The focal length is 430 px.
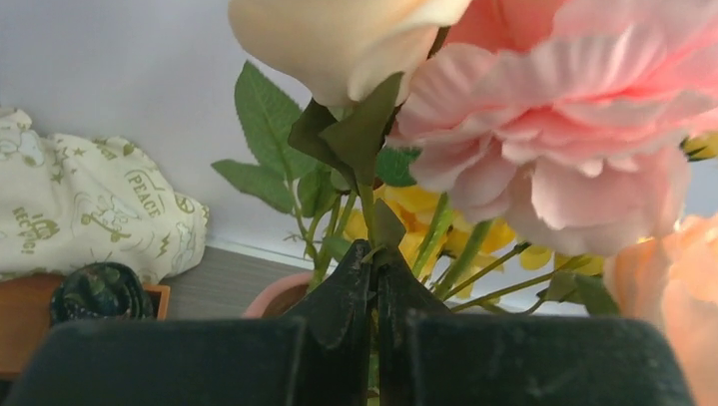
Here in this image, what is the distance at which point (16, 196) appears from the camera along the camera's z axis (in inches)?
14.72

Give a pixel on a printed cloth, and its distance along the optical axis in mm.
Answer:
(66,199), 400 mm

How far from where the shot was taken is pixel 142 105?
0.441 meters

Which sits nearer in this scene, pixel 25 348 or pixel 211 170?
pixel 25 348

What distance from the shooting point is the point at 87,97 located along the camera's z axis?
0.431 m

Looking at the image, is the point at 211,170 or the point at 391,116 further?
the point at 211,170

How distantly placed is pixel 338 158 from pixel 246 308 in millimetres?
433

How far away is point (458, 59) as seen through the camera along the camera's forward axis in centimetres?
8.9

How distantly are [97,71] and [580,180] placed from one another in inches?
17.92

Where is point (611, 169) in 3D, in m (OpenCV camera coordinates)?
(0.050, -0.007, 0.082)

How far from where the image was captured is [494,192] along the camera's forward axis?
9.0 centimetres

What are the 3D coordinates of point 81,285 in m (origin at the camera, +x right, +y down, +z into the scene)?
(-0.230, 0.069, 0.366)

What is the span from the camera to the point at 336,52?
93 millimetres

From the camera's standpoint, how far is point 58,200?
0.396m

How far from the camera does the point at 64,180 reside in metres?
0.410

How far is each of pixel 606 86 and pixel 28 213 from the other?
444 millimetres
